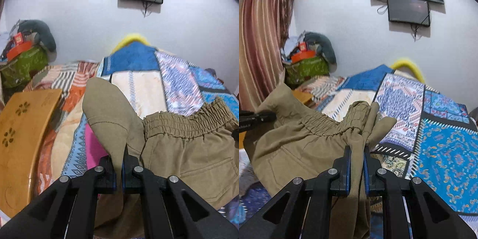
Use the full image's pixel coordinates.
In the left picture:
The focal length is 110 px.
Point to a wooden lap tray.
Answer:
(16, 143)

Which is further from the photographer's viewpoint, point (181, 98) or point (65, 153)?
point (181, 98)

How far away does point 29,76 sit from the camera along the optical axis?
751 mm

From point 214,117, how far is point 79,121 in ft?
1.09

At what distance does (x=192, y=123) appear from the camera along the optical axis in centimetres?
18.7

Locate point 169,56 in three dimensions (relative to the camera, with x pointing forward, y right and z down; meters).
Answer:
(0.390, 0.212, -0.267)

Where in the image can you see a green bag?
(24, 67)

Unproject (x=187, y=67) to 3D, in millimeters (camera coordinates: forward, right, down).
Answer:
(385, 294, -225)

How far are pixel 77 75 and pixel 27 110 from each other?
33.3cm

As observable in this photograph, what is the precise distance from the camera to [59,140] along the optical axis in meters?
0.26

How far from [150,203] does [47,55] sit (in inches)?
59.48

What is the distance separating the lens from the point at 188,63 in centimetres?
40.1

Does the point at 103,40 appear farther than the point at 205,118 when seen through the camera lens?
Yes

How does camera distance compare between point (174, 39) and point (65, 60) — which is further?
point (65, 60)

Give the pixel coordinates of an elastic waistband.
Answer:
[182,123]

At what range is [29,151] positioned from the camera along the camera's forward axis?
0.761 feet

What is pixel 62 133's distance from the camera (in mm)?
279

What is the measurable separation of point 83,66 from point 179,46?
1.07 m

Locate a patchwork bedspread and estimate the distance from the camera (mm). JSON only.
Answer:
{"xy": [140, 84], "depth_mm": 326}

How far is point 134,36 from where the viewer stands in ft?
2.99

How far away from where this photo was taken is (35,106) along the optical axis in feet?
1.10
